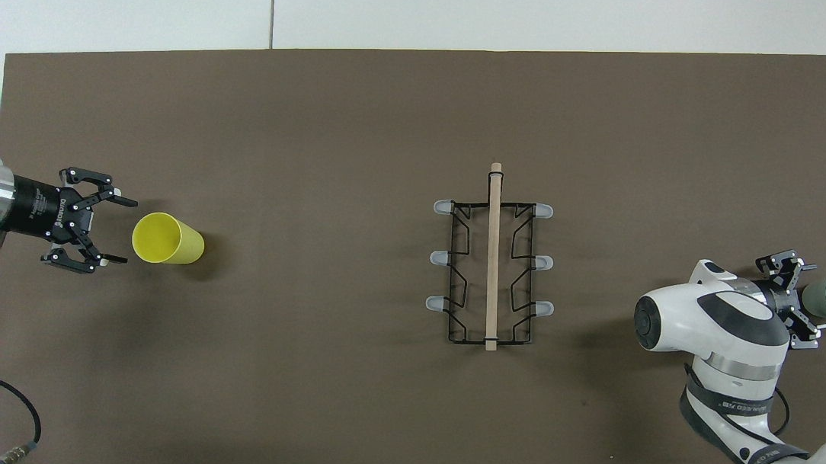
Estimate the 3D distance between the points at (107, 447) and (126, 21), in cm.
72.1
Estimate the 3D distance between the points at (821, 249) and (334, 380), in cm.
82.3
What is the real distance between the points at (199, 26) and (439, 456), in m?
0.843
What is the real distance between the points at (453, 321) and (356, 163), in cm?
31.3
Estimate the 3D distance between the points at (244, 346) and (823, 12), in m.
1.138
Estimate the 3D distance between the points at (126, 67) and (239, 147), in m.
0.247
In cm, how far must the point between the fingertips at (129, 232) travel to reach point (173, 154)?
15.1
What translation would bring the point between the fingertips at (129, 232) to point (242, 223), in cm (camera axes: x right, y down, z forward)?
16.1, -1.8, 3.8
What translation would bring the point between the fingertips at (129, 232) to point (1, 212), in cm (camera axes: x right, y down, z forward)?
-4.2, -1.2, -17.3
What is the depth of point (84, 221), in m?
0.760
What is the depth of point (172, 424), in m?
0.822
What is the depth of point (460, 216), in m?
0.859
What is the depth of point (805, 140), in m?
0.881
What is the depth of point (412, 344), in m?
0.843
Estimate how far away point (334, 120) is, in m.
0.889
